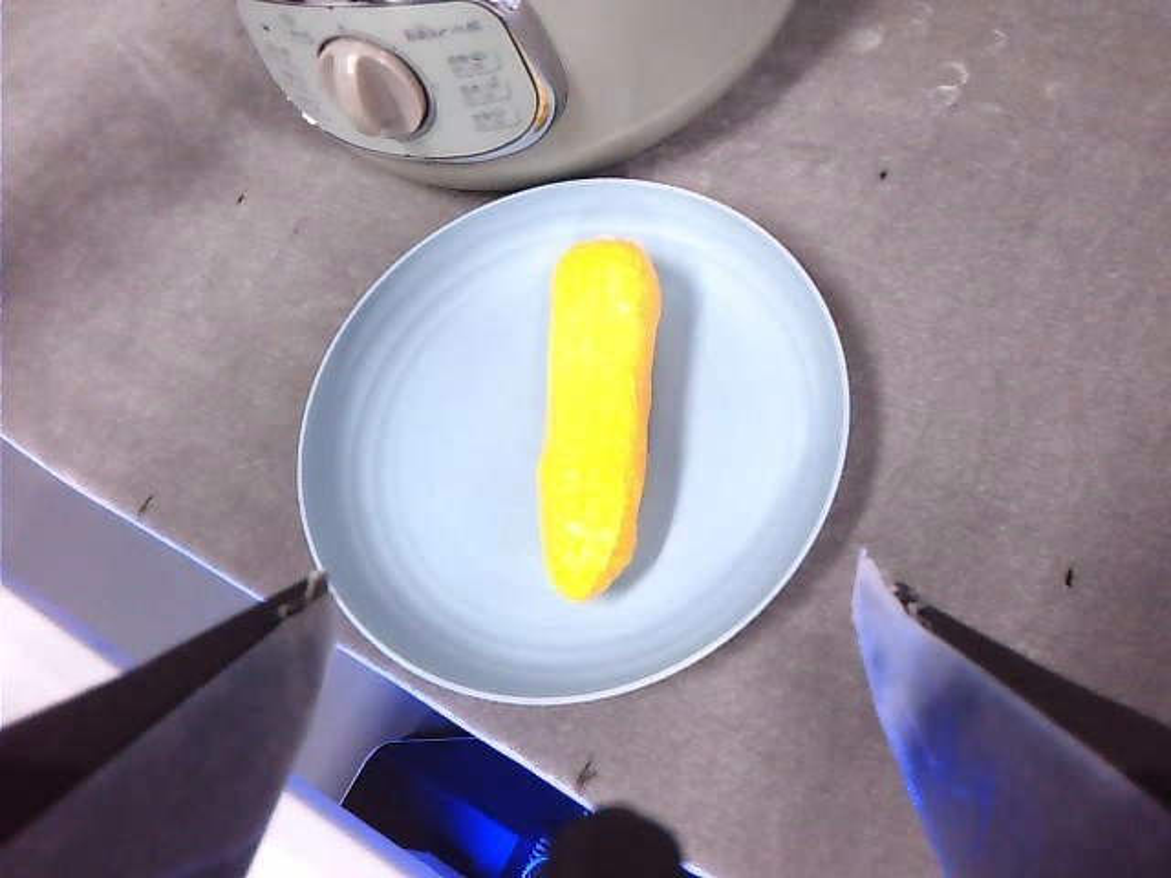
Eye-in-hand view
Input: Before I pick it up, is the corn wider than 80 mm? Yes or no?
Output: no
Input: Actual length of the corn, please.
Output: It's 127 mm long.
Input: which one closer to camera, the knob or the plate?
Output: The knob is closer.
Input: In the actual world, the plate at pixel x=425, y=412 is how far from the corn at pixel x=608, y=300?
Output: Roughly 92 mm in a straight line.
